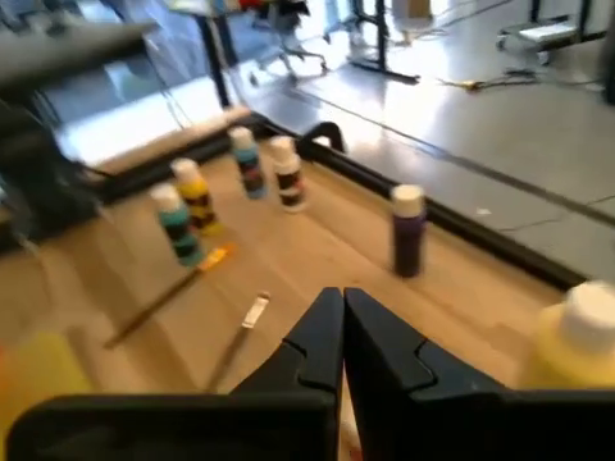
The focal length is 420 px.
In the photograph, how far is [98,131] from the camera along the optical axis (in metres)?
3.398

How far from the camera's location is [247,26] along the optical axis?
11.746 ft

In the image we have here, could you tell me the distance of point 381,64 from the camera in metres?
3.542

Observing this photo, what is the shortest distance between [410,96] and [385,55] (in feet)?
2.260

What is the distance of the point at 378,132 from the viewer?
2.701 meters

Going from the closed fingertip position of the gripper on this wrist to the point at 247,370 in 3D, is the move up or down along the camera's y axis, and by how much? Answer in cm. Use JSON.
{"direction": "down", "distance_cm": 11.3}

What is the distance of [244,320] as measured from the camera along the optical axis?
434mm

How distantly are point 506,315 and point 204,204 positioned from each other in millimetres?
372

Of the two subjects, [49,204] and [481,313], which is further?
[49,204]

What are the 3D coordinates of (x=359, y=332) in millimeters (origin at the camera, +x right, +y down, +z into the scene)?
(10, 20, 82)

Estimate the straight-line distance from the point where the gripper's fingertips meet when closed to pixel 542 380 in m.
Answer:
0.169

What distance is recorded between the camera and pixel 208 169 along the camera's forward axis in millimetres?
703

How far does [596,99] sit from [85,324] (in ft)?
10.376

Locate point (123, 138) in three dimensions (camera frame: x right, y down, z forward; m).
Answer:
(-1.430, -0.713, 3.214)

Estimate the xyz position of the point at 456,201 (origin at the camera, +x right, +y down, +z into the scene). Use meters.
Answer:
(0.723, -0.139, 2.002)

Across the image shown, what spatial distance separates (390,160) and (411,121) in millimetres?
531

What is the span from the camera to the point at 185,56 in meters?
3.479

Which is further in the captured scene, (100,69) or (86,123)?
(86,123)

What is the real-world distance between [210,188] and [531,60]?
3.462m

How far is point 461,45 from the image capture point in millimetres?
3761

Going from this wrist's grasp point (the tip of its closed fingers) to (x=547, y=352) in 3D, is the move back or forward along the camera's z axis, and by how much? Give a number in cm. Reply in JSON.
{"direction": "forward", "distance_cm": 10.1}

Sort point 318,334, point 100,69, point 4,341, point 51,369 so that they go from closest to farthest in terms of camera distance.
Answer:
point 318,334, point 51,369, point 4,341, point 100,69

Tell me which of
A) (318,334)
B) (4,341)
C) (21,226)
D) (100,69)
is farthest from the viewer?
(100,69)

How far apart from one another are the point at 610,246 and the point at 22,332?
1.916 meters

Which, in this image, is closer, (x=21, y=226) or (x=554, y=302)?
(x=554, y=302)

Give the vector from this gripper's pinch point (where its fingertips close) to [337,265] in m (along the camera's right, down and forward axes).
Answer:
(0.024, 0.022, 0.370)

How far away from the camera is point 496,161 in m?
2.224
